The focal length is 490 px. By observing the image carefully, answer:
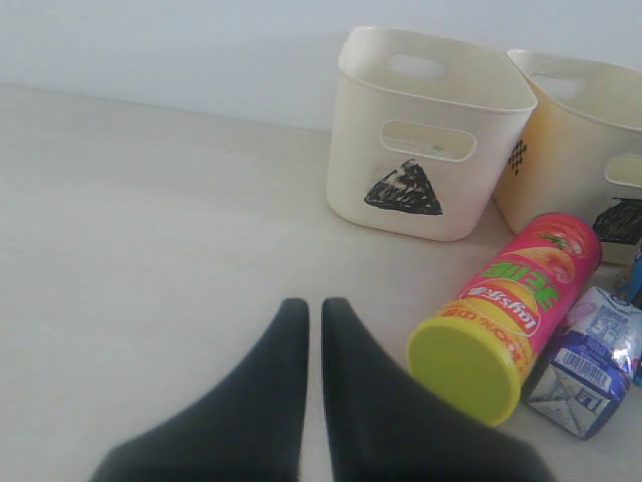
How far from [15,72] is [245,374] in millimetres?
715

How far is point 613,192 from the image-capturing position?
1.446 ft

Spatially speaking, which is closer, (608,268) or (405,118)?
(405,118)

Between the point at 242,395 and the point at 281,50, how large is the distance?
0.59 m

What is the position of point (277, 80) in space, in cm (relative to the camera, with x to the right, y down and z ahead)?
(-5.4, -17.8, 63.8)

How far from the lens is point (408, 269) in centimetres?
44.4

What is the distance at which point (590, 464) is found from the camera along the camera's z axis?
309mm

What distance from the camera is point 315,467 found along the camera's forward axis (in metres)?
0.28

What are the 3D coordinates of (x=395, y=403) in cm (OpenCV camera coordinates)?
(1.1, 2.6, 7.1)

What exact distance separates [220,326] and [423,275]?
0.615ft

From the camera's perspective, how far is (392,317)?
390mm

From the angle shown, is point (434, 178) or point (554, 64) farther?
point (554, 64)

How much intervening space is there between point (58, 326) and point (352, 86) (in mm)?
284

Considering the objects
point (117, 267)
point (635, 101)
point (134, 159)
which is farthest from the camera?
point (635, 101)

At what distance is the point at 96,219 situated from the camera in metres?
0.44

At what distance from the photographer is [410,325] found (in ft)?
1.26

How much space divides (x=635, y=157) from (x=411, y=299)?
22.3 centimetres

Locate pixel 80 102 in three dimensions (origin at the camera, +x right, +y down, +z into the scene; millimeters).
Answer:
(-300, -146, 629)

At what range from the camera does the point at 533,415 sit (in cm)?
33.3

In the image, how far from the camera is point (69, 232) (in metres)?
0.42

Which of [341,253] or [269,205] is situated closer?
[341,253]

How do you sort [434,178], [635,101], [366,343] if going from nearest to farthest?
1. [366,343]
2. [434,178]
3. [635,101]

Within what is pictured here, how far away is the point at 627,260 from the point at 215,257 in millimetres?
395
